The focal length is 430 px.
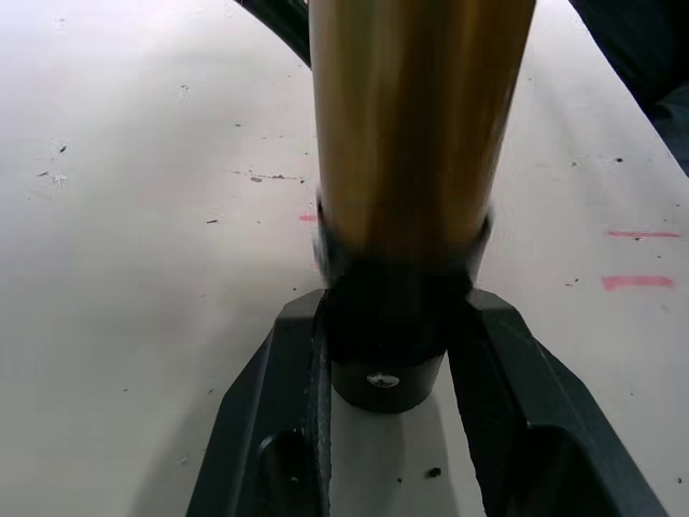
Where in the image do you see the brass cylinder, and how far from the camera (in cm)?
(415, 129), 5.7 cm

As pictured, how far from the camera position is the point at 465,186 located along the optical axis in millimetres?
64

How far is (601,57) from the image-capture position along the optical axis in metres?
0.229

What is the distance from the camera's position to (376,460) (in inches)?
3.67

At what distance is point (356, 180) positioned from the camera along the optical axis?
63 mm

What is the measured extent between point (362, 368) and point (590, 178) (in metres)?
0.131

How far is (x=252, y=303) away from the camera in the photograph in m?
0.116

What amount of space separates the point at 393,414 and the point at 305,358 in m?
0.040

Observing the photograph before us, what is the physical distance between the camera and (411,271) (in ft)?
0.237

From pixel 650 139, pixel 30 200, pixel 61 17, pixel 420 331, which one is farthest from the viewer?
pixel 61 17

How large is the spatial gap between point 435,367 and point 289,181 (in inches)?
3.43

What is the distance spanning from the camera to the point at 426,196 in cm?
6.3

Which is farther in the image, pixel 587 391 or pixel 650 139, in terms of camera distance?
pixel 650 139

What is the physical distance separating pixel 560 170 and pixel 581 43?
0.400ft

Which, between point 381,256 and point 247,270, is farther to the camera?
point 247,270

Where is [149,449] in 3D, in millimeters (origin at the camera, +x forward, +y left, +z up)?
(92, 43, -41)

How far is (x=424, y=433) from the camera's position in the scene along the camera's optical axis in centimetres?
9.6

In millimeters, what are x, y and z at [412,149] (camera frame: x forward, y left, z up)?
(58, -9, 15)
